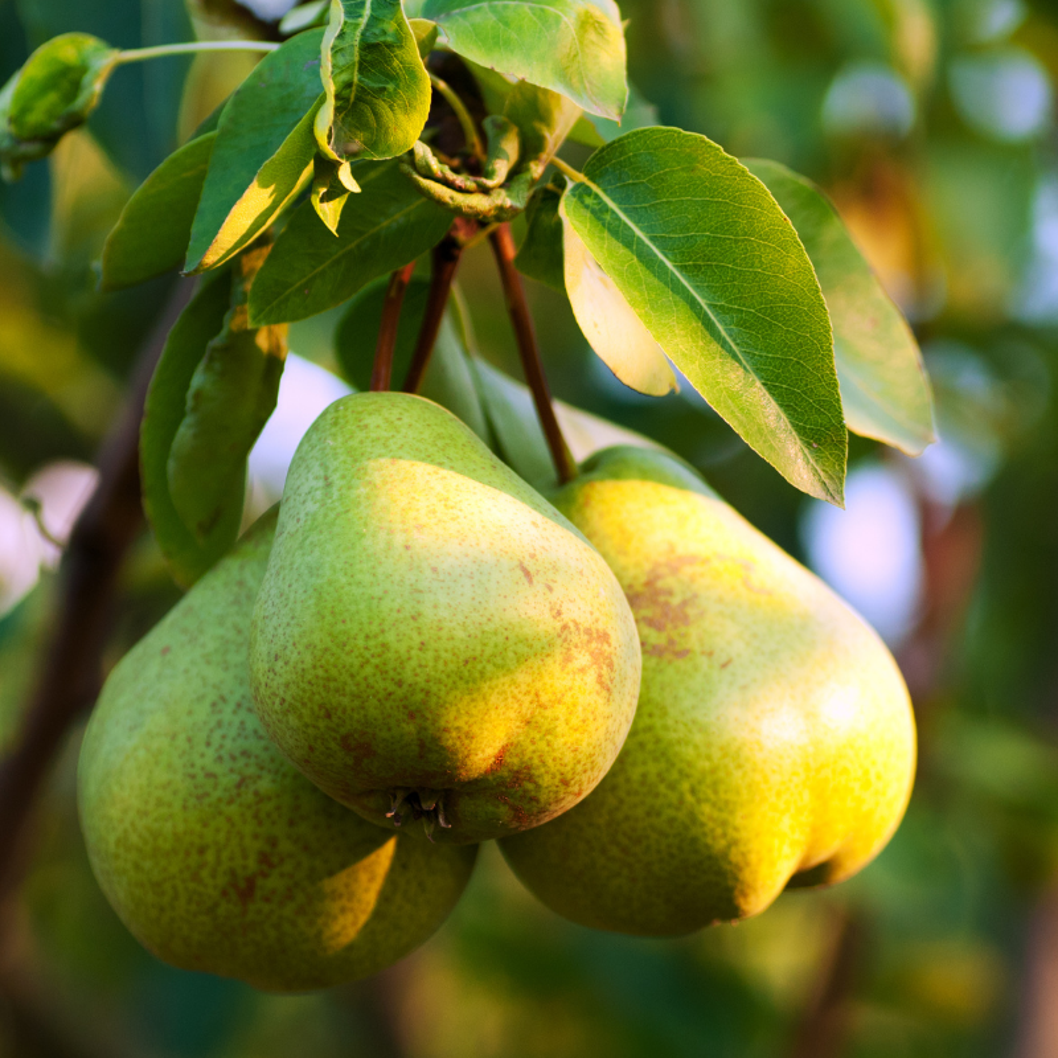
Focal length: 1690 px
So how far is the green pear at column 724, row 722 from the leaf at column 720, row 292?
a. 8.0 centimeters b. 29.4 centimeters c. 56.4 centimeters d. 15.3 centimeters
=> a.
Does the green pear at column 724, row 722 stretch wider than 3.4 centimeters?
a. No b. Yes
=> b.
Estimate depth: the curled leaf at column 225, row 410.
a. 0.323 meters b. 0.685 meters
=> a.
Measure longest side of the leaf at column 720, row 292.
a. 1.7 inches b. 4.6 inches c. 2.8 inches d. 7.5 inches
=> c.
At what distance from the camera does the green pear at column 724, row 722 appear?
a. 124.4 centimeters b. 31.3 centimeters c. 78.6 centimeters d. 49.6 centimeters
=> b.
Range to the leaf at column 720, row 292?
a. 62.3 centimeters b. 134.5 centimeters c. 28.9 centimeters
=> c.
